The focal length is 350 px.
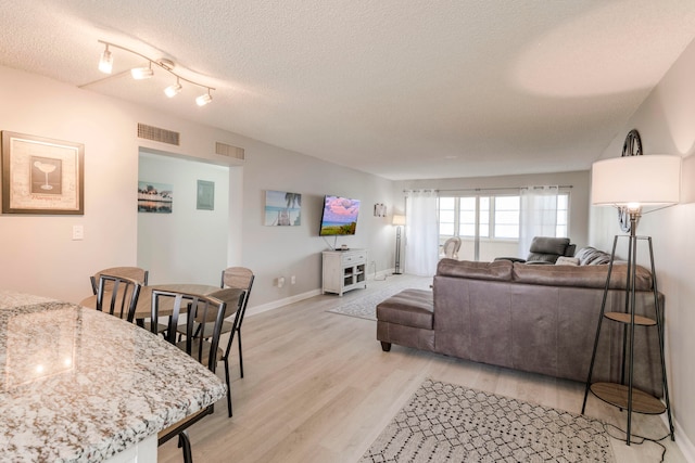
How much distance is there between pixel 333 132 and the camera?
418 cm

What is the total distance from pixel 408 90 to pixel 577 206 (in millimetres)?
5580

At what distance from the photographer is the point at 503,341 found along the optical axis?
2.87 m

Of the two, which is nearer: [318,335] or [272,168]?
[318,335]

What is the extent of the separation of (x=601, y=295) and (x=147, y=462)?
2929 mm

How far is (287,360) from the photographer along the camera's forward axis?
3.18m

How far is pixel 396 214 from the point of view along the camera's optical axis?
8.77 m

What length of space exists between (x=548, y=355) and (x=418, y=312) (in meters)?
1.05

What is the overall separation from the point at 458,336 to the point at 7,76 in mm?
3981

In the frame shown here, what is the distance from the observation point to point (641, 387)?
2.41 metres

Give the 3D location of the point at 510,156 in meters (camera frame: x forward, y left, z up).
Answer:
(5.40, -2.49, 1.14)

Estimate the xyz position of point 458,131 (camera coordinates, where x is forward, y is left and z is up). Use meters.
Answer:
(4.04, -1.27, 1.14)

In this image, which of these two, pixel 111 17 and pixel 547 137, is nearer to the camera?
pixel 111 17

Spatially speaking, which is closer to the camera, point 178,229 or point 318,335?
point 318,335

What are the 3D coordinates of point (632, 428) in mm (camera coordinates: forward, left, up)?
(2195, -1768, -1226)

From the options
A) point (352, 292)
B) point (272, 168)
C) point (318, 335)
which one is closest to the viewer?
point (318, 335)

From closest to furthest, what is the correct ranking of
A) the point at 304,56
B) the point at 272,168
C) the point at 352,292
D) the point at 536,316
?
the point at 304,56, the point at 536,316, the point at 272,168, the point at 352,292

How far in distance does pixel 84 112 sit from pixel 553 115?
4217 mm

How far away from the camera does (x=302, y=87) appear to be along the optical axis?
9.19 feet

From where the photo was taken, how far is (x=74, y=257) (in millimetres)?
2951

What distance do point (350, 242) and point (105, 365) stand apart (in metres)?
6.02

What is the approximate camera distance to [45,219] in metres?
2.77

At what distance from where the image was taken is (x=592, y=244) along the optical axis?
572cm
